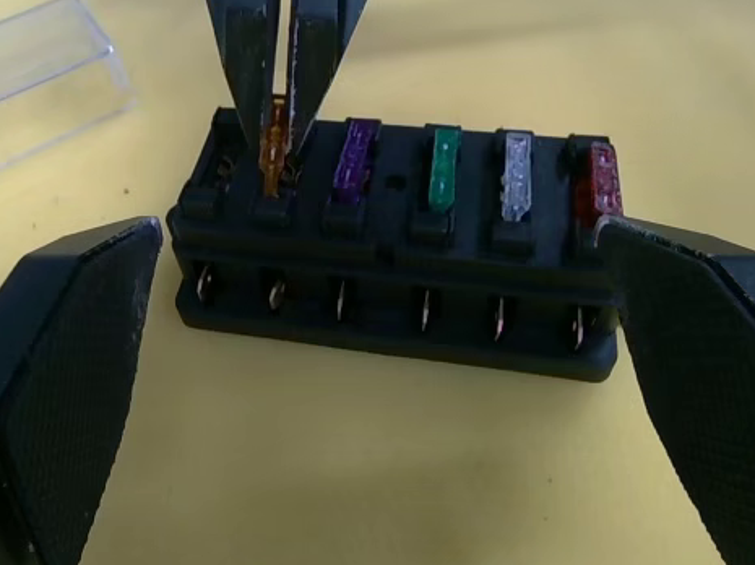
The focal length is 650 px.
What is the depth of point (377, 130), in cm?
14.6
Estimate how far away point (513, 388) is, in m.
0.14
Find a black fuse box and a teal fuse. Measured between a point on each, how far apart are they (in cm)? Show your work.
Black fuse box: at (385, 273), depth ≈ 13.4 cm
Teal fuse: at (445, 138), depth ≈ 14.1 cm
Gap in the image plane ≈ 3.2 cm
Depth gap = 14.1 - 13.4 = 0.7 cm
Straight-line distance = √(gap in the image plane² + depth gap²) = √(3.2² + 0.7²) = 3.3 cm
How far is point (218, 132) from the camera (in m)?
0.15
